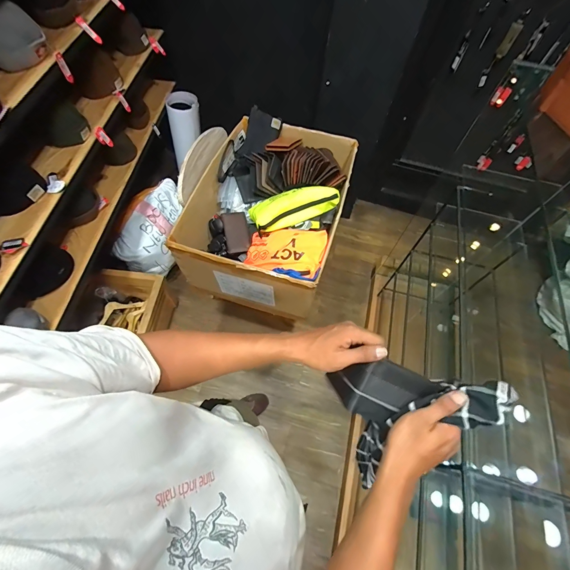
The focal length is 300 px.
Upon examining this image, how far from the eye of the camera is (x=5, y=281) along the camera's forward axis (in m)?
0.77

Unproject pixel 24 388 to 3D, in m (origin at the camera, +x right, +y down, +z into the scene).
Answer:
(-0.202, 0.080, 0.230)

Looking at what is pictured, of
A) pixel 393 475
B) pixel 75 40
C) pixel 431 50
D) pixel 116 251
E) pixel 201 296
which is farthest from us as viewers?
pixel 201 296

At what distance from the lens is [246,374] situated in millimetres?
1434

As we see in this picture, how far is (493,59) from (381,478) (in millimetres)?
1597

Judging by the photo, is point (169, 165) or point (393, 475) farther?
point (169, 165)

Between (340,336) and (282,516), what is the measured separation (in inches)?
9.08

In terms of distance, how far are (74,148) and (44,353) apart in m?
1.00

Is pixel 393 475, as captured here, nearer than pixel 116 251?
Yes

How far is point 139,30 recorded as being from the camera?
48.65 inches

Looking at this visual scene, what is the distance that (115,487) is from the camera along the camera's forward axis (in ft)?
0.73

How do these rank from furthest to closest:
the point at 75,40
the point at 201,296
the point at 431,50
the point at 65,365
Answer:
the point at 201,296, the point at 431,50, the point at 75,40, the point at 65,365

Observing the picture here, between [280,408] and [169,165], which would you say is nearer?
[280,408]

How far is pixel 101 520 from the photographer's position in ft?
0.67

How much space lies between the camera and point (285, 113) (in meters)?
1.51

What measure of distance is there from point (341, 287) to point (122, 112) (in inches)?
51.14

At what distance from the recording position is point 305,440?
1.37m

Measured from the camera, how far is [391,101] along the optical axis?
52.30 inches

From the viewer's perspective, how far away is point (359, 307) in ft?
5.33

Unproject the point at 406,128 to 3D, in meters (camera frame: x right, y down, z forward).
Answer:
(0.608, -0.787, 1.487)

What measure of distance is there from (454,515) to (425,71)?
5.805 ft

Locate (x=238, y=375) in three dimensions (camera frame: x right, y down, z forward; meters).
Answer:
(-0.222, 0.432, 1.420)

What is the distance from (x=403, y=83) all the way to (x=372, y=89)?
12.9 centimetres
